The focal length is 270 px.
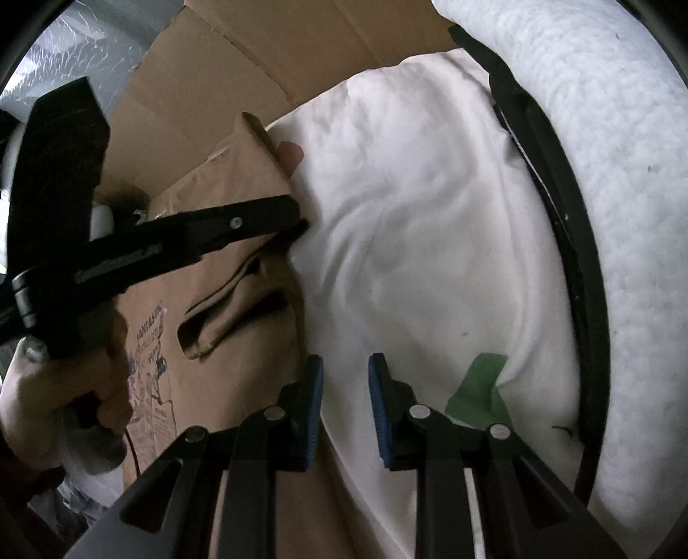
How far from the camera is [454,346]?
114 mm

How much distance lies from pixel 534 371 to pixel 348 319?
3.92 inches

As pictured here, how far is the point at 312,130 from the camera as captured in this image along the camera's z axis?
216 millimetres

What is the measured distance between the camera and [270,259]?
6.91 inches

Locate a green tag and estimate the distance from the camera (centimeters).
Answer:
[478, 388], 10.1 centimeters

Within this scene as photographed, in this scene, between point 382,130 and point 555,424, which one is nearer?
point 555,424

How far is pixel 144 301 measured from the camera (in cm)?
31.3

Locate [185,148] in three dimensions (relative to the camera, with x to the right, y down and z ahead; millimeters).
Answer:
(-277, -232, 369)

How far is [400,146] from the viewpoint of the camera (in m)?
0.16

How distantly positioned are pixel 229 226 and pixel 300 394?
7.4cm

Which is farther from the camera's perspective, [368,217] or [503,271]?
[368,217]

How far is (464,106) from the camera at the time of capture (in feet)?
0.45

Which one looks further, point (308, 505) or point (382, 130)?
point (382, 130)

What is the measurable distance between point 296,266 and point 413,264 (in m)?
0.08

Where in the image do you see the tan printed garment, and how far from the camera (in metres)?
(239, 323), 0.179 metres

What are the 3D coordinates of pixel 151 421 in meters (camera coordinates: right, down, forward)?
(-0.242, 0.175, 0.235)

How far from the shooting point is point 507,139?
11.1 centimetres

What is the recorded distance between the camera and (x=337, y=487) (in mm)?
116

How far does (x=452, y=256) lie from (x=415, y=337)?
4.4cm
